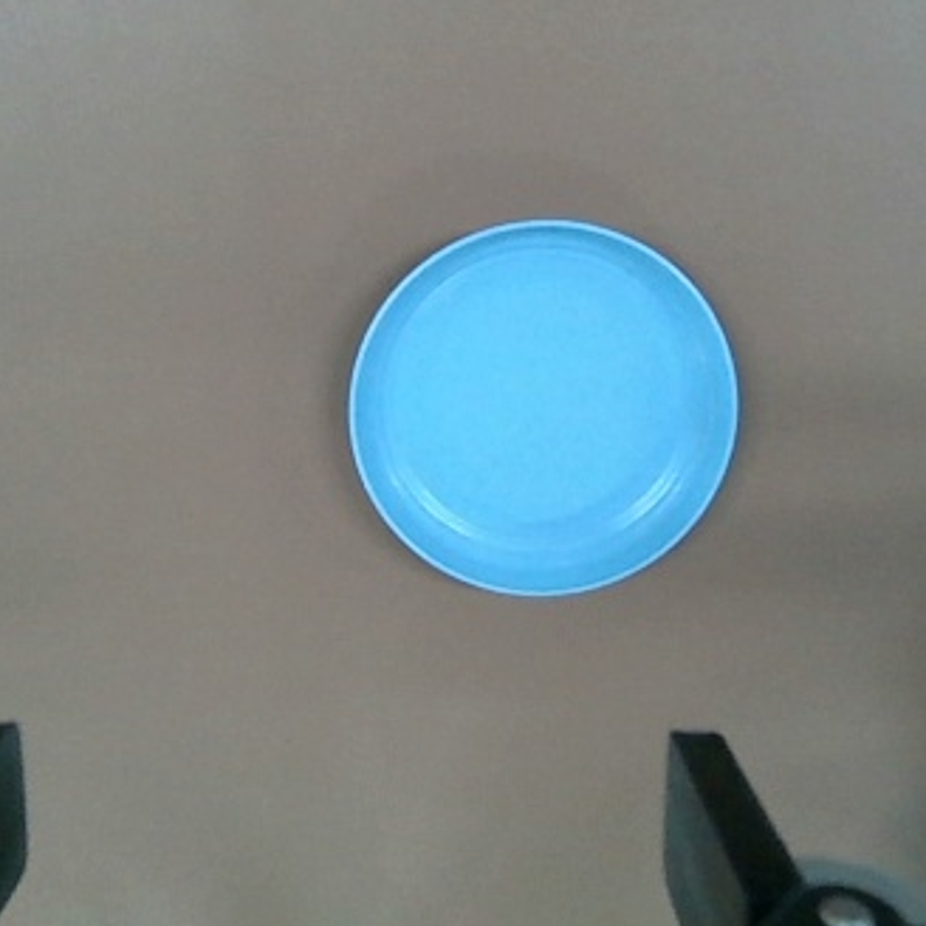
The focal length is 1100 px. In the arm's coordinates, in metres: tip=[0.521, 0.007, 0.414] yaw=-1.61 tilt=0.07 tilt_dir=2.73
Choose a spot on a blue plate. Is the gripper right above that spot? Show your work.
Blue plate: at (543, 382)
Where the gripper would land: (419, 333)
Error right in the picture ~ 0.065 m
Error up in the picture ~ -0.027 m
Picture right, in the arm's axes = (cos(yaw), sin(yaw)) = (cos(-1.61), sin(-1.61)) = (-0.039, -0.999)
Picture up, in the arm's axes = (-sin(yaw), cos(yaw)) = (0.999, -0.039)
Move = error right * picture right + error up * picture up = 0.065 * (-0.039, -0.999) + (-0.027) * (0.999, -0.039) = (-0.030, -0.064) m
Target = tip + move = (0.521, 0.007) + (-0.030, -0.064) = (0.491, -0.057) m
Distance to move = sqrt((-0.030)**2 + (-0.064)**2) = 0.071 m
Lined up (within 0.02 m)? 0.071 >= 0.02, so no
